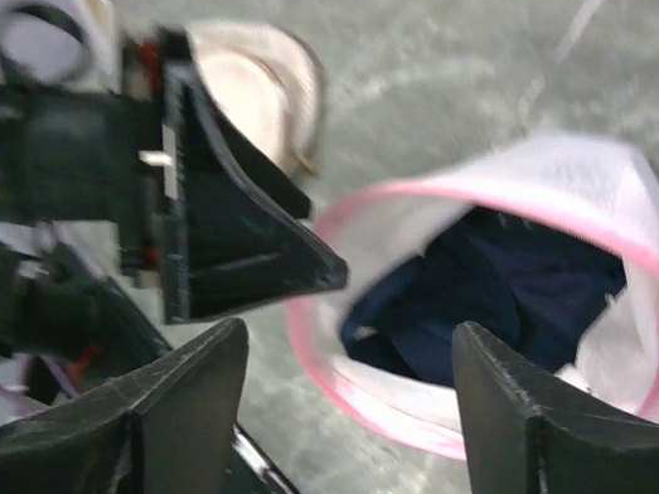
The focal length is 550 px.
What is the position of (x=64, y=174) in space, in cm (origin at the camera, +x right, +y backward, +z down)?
(-10.2, -22.1, -2.8)

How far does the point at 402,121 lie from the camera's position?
1.302ft

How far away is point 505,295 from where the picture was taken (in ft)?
0.932

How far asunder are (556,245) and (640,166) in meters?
0.084

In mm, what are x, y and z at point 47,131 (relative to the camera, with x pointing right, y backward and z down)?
(-107, -217, -44)

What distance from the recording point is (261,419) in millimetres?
392

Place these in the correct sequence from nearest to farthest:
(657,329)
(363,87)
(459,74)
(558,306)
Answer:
(657,329), (558,306), (459,74), (363,87)

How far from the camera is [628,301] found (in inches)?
8.14

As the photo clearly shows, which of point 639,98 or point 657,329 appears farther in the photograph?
point 639,98

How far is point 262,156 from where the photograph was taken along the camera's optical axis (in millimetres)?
311

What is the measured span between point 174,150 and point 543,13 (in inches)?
11.27

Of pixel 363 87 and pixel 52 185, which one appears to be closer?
pixel 52 185

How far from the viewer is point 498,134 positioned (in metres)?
0.355

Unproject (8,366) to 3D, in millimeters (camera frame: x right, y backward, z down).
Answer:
(-310, -548, 116)

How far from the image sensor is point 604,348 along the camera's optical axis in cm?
21.2

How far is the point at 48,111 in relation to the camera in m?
0.219

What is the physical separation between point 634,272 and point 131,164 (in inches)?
7.62

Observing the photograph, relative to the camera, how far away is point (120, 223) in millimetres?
226

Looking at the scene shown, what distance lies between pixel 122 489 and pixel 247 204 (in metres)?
0.158

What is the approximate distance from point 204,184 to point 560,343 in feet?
0.622

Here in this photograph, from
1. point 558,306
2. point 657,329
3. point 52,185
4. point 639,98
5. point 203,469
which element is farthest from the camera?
point 639,98

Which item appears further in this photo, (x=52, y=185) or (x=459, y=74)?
(x=459, y=74)

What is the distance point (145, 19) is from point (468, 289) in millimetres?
487
